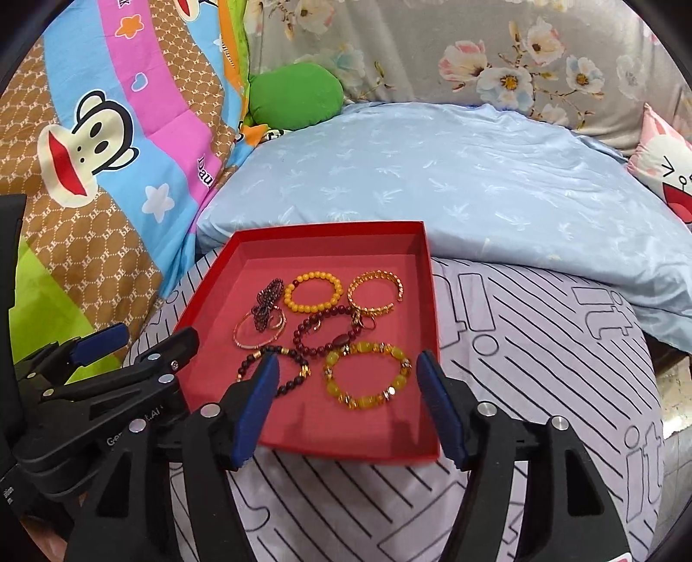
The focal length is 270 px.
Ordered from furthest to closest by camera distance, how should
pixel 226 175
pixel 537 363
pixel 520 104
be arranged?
1. pixel 520 104
2. pixel 226 175
3. pixel 537 363

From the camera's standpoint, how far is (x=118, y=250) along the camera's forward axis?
0.264 meters

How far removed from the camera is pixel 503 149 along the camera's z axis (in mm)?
476

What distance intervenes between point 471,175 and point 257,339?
0.406 m

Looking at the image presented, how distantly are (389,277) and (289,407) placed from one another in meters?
0.169

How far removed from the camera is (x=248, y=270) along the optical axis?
13.41 inches

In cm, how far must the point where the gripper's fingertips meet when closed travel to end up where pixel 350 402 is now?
8.8

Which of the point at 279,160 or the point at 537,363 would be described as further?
the point at 279,160

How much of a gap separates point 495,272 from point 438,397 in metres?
0.241

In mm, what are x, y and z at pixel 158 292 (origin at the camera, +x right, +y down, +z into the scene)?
(-288, 3, 336)

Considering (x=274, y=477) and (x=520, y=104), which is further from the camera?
(x=520, y=104)

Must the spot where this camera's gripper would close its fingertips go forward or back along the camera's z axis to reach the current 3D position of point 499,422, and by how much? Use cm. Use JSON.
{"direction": "back", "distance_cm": 6.4}

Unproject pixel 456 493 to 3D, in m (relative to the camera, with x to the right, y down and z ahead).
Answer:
(0.079, 0.146, 0.140)

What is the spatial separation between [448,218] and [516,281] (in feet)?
0.378

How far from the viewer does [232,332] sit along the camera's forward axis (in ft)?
0.899

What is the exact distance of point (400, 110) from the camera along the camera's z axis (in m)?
0.754

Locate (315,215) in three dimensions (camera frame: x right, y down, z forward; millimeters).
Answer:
(-41, -99, 340)

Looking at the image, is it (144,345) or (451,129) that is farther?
(451,129)

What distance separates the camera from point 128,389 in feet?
0.246

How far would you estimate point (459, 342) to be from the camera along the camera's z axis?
0.748 ft

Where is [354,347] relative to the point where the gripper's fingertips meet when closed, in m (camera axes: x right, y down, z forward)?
(0.006, 0.014, 0.107)

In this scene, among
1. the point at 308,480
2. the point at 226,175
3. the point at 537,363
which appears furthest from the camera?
the point at 226,175

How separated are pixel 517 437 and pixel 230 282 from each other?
1.085 feet

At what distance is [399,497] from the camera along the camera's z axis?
0.483 ft

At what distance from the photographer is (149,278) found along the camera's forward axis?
31.7 cm

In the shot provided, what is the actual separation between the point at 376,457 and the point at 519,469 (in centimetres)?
12.3

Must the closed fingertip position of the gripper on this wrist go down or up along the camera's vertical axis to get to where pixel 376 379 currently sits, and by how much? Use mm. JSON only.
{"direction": "down", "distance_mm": 38}
